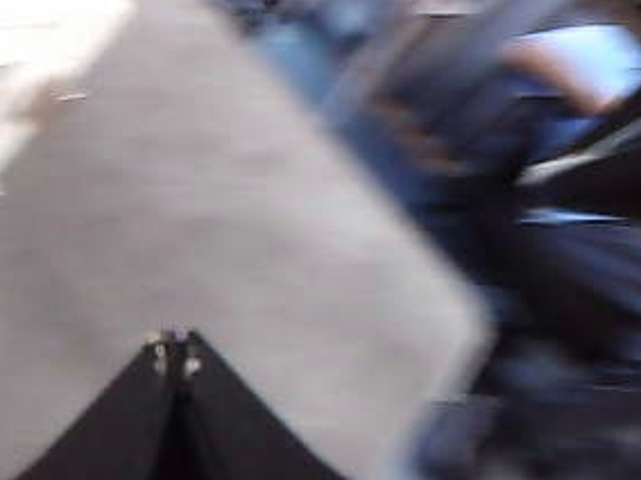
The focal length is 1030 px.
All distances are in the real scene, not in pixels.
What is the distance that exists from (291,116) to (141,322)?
0.42 meters

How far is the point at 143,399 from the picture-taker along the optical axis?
0.354 feet

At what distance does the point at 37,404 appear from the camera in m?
0.55

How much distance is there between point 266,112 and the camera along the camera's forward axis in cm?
100.2

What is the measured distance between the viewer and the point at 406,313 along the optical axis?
937 mm

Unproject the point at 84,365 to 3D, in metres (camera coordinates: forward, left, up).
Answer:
(0.596, 0.137, -0.074)

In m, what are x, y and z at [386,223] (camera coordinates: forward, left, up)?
(1.033, -0.064, 0.017)

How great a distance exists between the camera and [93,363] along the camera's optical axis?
60.4 cm

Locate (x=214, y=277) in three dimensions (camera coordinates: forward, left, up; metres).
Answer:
(0.754, 0.078, -0.028)

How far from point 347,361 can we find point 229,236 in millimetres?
132

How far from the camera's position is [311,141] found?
3.390 feet

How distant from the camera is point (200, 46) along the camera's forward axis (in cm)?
99.3

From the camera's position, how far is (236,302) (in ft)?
2.48

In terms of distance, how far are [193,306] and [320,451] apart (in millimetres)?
129

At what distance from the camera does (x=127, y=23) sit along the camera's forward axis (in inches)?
35.82

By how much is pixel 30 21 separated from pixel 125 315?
0.969 feet
